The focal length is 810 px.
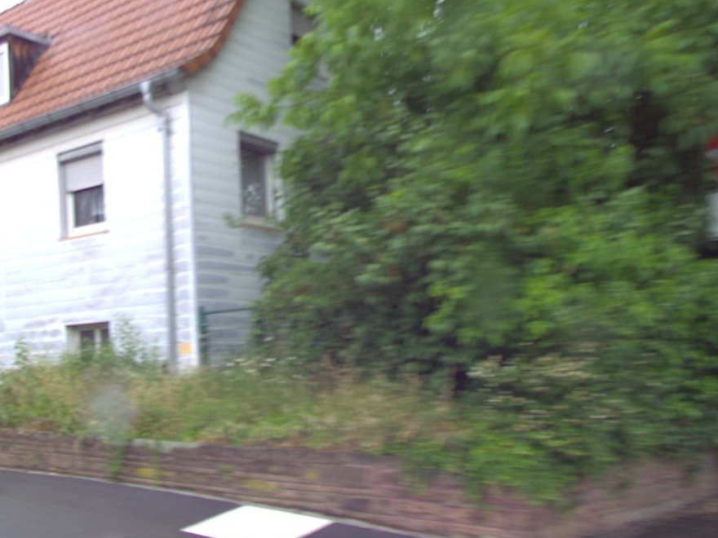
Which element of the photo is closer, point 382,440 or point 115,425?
point 382,440

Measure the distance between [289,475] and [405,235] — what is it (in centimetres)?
230

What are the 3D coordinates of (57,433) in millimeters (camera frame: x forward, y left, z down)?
(8659, 3374, 1787)

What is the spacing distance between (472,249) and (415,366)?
126cm

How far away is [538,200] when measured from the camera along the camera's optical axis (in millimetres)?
7186

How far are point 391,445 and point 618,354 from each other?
183cm

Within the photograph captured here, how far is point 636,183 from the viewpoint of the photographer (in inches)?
289

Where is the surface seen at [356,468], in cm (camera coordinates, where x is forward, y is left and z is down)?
(684, 3, 162)

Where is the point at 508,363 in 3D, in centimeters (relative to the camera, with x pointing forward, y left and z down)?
(669, -114, 74)

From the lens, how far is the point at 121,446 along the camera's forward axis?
26.7 ft

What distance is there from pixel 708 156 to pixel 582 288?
248cm

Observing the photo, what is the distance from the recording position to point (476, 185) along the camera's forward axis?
715cm

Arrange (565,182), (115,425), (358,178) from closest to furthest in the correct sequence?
(565,182) < (115,425) < (358,178)

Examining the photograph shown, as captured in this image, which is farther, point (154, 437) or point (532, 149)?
point (154, 437)

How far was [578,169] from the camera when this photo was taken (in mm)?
7260

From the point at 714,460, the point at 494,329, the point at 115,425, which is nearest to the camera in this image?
the point at 494,329

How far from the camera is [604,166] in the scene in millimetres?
7251

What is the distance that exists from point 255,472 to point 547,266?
3021 mm

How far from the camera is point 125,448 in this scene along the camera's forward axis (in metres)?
8.10

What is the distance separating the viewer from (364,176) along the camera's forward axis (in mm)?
7979

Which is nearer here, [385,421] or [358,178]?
[385,421]

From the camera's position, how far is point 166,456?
7863 millimetres

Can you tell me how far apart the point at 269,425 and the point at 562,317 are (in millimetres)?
2761
